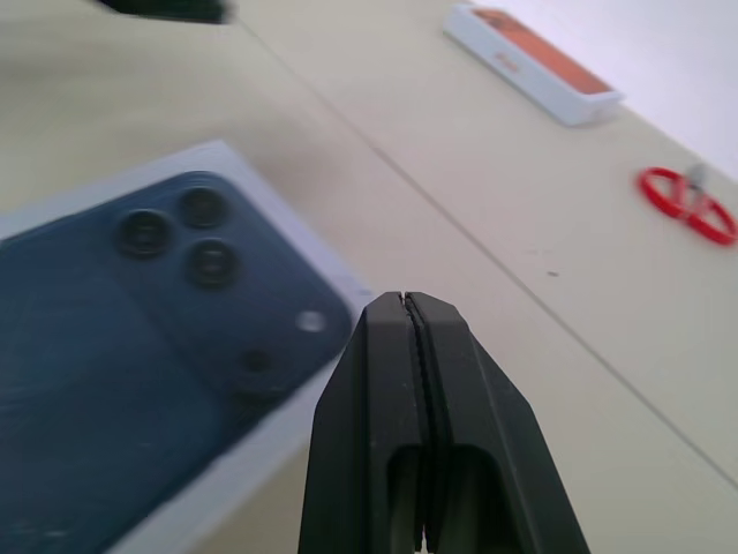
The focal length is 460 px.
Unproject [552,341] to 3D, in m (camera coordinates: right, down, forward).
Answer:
(0.106, 0.036, 0.253)

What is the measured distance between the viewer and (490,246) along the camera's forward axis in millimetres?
293

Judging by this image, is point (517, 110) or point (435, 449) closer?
point (435, 449)

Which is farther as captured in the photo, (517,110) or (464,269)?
(517,110)

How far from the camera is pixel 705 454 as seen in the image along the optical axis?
0.768ft

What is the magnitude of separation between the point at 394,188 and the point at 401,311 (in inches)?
9.03

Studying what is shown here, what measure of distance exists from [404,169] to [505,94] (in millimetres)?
210

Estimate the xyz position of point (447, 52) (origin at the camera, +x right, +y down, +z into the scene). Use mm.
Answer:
(90, -238, 480)

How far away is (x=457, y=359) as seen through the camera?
0.229ft

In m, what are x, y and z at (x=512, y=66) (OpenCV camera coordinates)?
(0.152, -0.214, 0.458)

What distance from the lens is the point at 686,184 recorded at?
0.442 meters

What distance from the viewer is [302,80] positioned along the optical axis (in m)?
0.358

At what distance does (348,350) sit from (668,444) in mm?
235

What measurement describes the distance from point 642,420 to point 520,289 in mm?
93

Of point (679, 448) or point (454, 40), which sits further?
point (454, 40)

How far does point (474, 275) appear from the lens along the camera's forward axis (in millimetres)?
269

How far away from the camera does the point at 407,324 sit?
0.257ft

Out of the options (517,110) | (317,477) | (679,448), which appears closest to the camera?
(317,477)

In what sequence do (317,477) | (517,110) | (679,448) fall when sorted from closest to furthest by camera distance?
(317,477), (679,448), (517,110)

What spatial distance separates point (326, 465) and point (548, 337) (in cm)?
22.4

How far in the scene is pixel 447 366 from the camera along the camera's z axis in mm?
68

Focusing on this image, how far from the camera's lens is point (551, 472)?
0.059 metres

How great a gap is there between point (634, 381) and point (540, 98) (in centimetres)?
31.6
